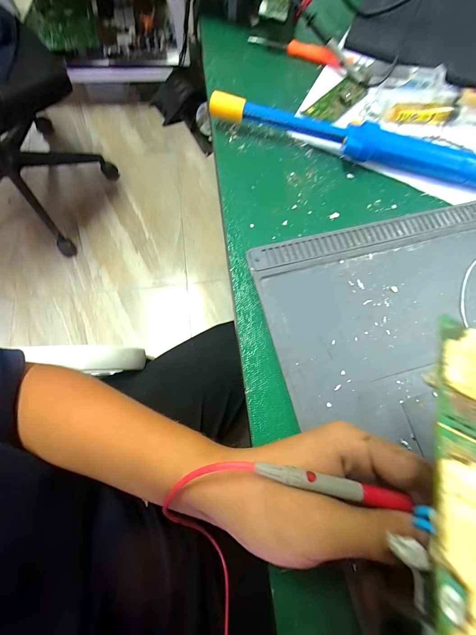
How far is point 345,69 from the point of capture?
336 mm

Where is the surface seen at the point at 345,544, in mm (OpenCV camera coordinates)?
(48, 100, 128)

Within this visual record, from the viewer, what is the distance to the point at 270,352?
23.9cm

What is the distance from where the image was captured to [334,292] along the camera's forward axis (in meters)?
0.257

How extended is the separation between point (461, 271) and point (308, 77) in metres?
0.274

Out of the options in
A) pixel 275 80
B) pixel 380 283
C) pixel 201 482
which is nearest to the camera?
pixel 201 482

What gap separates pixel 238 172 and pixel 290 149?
0.064 metres

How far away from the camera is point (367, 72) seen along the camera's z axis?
1.090 feet

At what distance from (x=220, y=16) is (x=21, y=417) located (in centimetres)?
50.1

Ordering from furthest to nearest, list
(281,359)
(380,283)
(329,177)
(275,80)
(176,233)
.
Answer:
1. (176,233)
2. (275,80)
3. (329,177)
4. (380,283)
5. (281,359)

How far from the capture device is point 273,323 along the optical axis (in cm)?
24.4

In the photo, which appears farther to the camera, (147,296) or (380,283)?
(147,296)

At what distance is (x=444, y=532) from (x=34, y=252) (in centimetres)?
137.3

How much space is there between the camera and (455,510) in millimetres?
91

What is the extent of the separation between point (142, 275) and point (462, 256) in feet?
3.245

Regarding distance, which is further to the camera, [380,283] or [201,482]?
[380,283]

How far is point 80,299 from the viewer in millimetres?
1043

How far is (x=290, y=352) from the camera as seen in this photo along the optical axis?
9.32 inches

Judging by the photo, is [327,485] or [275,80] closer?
[327,485]

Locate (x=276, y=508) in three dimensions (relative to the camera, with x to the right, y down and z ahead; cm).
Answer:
(1.8, 9.1, 13.8)

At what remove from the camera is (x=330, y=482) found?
142 millimetres

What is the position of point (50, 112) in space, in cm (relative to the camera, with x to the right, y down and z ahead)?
(-80.6, -88.4, 124.5)

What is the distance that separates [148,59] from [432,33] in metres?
1.217
